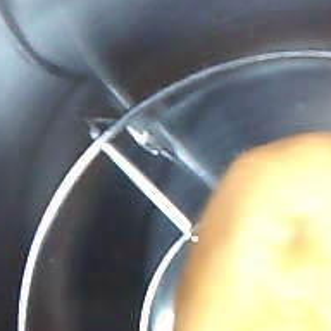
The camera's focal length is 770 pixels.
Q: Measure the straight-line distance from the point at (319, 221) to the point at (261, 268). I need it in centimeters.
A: 1.0 cm
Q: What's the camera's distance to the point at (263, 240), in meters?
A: 0.103 m
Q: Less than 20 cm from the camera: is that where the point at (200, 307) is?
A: Yes
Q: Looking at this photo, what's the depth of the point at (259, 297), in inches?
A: 4.0 in
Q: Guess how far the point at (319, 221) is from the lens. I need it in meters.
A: 0.103 m
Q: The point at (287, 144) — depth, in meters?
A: 0.110 m
